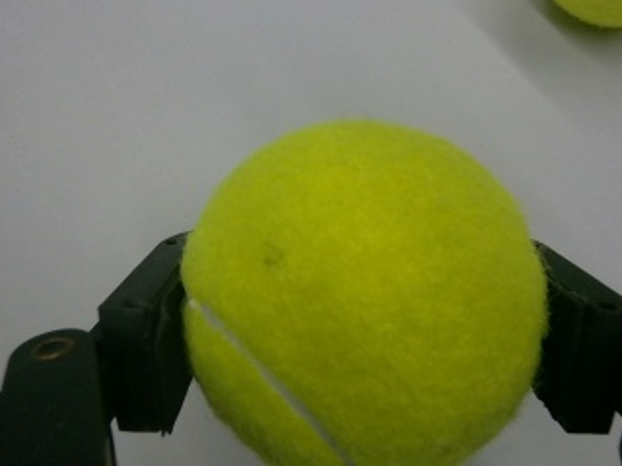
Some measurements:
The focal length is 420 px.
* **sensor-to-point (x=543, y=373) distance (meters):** 0.079
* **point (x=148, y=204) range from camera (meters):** 0.149
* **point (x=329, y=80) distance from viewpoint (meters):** 0.164
